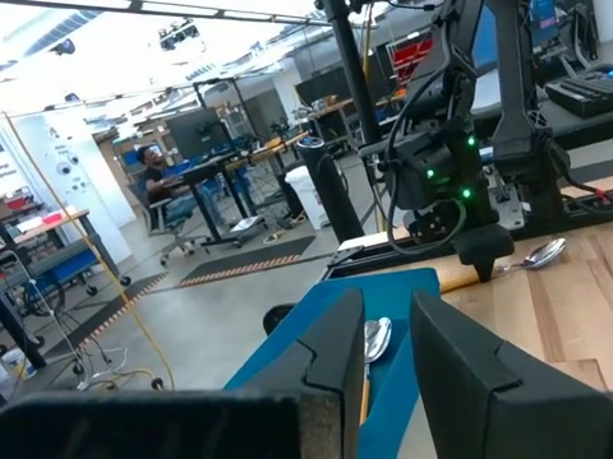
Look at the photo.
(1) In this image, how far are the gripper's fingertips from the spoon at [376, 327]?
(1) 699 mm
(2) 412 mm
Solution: 2
